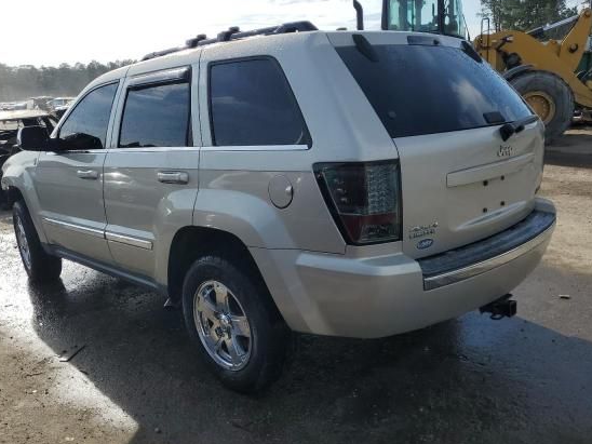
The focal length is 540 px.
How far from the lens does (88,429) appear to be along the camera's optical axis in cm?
304

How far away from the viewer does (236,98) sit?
3030mm

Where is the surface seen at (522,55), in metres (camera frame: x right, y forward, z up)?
(5.55, 13.44, 4.08)

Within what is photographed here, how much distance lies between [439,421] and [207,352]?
143 centimetres

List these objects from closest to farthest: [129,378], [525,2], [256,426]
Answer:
[256,426] → [129,378] → [525,2]

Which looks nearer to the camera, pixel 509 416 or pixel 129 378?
pixel 509 416

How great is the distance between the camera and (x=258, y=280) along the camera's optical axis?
117 inches

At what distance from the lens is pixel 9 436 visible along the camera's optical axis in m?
3.01

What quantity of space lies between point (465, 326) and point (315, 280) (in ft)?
6.19

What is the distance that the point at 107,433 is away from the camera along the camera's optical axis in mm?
2984

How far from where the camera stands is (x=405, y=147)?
2.53 m

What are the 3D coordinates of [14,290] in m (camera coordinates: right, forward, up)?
(-2.85, 5.43, -0.69)

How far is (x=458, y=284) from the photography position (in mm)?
2661

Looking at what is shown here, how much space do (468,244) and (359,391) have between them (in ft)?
3.59

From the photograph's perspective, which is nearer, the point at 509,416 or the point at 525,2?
the point at 509,416

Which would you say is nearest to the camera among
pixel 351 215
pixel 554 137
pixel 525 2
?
pixel 351 215

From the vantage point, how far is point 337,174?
2479 mm

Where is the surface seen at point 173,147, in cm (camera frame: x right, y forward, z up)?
(-75, 331, 46)

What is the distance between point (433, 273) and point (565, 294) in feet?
8.15

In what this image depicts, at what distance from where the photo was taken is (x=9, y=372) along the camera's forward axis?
3750mm

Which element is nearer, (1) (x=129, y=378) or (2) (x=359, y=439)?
(2) (x=359, y=439)

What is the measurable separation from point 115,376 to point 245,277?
1.35 meters

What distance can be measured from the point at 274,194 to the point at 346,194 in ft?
1.26
